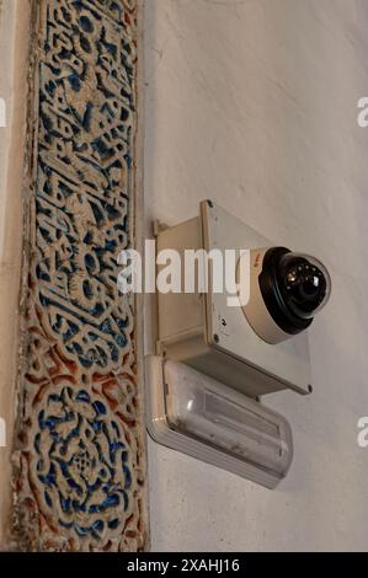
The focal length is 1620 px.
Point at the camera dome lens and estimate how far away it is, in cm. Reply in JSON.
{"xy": [303, 283], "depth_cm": 209.2}
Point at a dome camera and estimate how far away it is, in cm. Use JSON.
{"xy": [284, 292], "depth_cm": 209.9}
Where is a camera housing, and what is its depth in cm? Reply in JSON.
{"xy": [234, 328], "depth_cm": 207.2}
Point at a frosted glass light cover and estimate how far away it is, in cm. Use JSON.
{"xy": [218, 424], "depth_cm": 205.8}
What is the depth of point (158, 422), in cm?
200.8
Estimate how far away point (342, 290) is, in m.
2.603
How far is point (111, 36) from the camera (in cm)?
218.0
